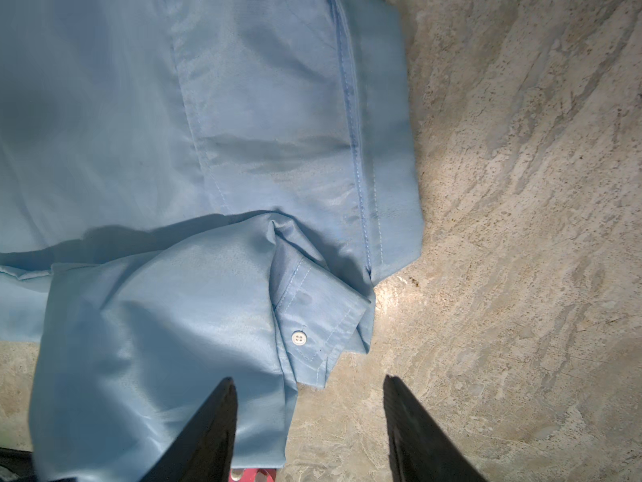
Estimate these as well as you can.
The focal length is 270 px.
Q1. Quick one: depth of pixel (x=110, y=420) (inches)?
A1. Roughly 6.5in from the viewpoint.

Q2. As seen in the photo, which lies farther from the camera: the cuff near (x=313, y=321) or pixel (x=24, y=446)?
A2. I'd go with pixel (x=24, y=446).

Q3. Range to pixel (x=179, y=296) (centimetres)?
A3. It's 18.1cm away.

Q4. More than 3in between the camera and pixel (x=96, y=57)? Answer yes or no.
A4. yes

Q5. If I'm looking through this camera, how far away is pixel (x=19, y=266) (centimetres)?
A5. Approximately 23.7cm.

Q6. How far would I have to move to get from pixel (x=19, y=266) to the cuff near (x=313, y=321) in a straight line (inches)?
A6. Estimated: 11.0in.

